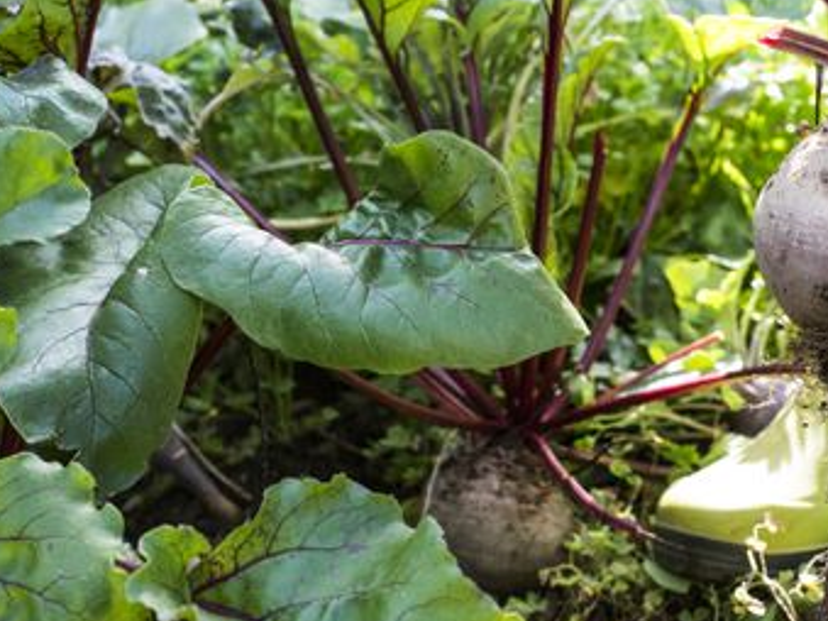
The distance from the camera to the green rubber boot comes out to 1.29 metres.
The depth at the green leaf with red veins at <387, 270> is 1.09 metres.
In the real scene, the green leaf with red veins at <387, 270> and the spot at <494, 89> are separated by 0.38 metres, point to point.
